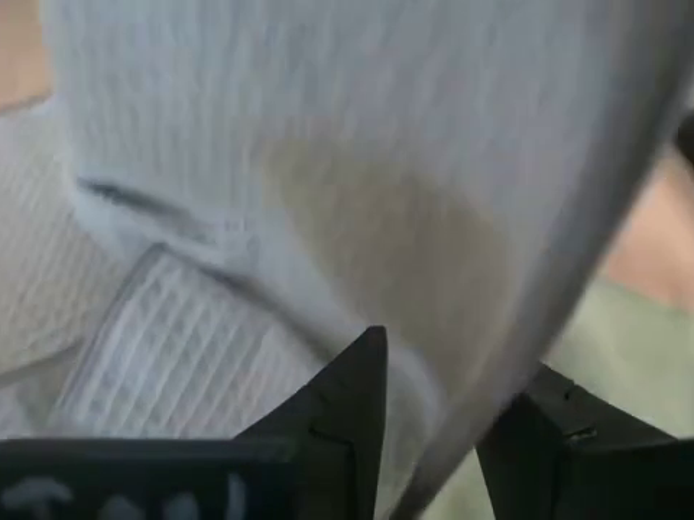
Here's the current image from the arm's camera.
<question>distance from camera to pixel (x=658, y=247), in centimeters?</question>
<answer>Pixel (x=658, y=247) sits about 28.0cm away.</answer>
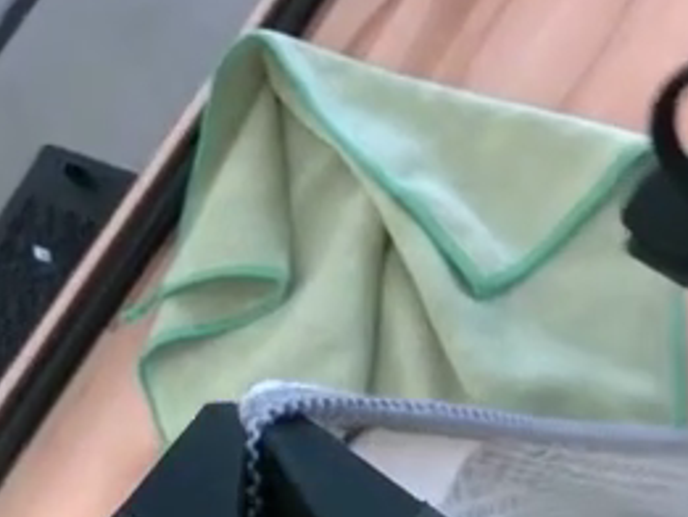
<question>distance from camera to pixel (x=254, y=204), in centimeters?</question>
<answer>Pixel (x=254, y=204) sits about 48.8cm away.</answer>
